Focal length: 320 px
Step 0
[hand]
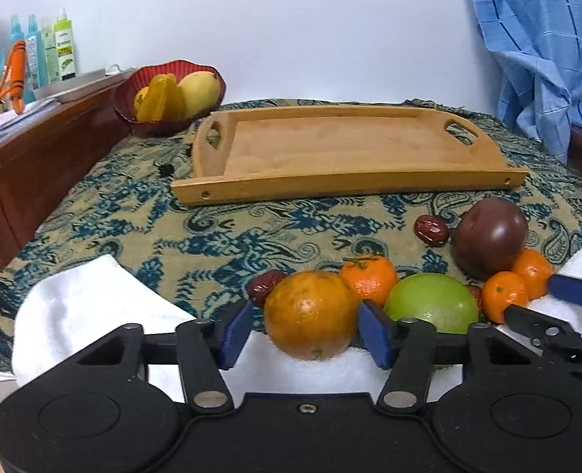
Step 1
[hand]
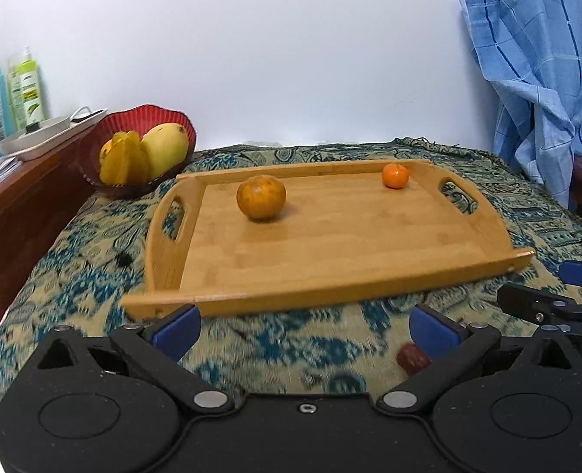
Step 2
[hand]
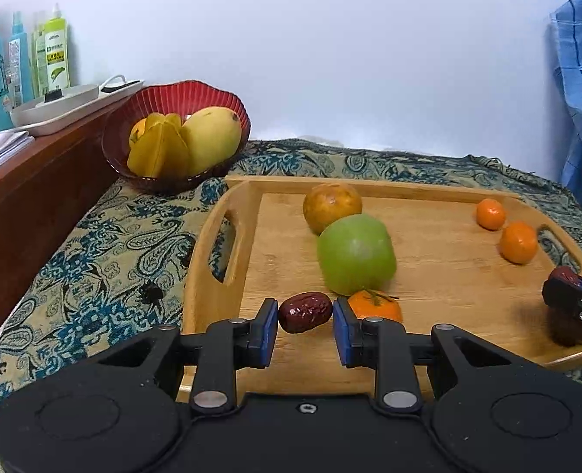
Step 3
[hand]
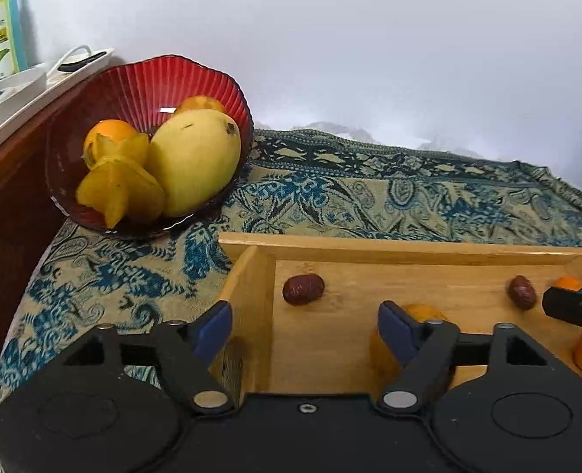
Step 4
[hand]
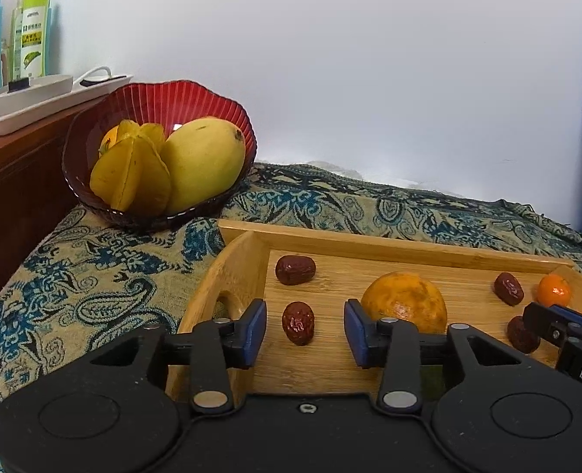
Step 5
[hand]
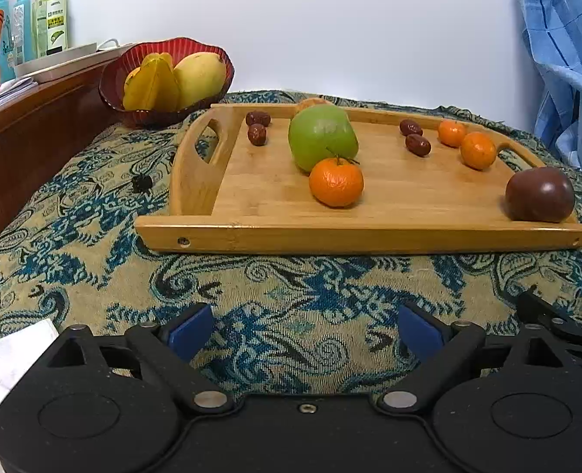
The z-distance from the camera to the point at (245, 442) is 5.0cm.
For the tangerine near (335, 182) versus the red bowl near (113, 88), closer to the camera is the tangerine.
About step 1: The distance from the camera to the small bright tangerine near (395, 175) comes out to 40.6cm.
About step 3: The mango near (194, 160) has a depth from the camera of 24.6cm.
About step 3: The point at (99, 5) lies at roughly 33.9cm from the camera.
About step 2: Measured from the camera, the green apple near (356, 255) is 20.7cm away.
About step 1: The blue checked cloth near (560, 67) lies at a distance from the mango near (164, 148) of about 86.6cm.
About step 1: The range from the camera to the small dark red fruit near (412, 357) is 20.1cm.
